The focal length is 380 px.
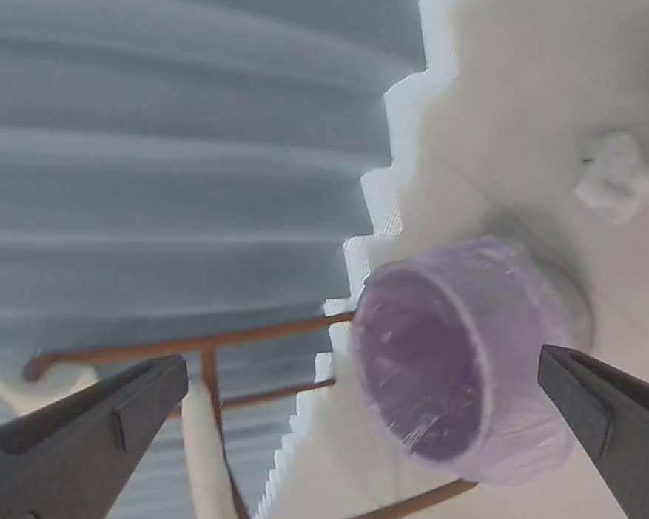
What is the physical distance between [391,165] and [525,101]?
13.94 inches

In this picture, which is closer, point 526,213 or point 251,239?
point 526,213

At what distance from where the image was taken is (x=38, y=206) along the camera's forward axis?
1.851ft

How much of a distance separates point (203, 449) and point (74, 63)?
61.8 centimetres

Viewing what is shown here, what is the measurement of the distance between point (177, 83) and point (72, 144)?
191 millimetres

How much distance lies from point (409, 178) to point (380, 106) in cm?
16.1

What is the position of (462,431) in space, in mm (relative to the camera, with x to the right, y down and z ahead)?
(135, 180, 368)

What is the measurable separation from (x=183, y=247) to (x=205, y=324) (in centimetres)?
17.4

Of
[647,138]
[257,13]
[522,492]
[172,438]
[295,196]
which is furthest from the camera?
[172,438]

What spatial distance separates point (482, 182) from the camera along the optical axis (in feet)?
1.909

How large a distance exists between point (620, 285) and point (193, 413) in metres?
0.673

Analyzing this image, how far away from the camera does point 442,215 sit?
0.679 meters

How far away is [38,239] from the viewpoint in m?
0.558

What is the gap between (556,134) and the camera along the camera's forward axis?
1.459 ft

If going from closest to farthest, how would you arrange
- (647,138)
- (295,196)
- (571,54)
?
(647,138), (571,54), (295,196)

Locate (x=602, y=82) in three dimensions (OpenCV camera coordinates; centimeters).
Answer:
(35.0, -20.9, 36.7)

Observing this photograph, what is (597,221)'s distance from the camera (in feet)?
1.351

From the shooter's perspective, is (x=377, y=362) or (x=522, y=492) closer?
(x=377, y=362)

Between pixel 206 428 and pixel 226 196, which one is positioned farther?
pixel 226 196

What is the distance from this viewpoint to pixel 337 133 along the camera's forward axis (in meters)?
0.676

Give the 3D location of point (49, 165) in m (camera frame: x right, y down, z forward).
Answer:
(-0.475, -0.138, 0.569)

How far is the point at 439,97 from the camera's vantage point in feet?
2.116

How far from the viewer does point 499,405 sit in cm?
31.2
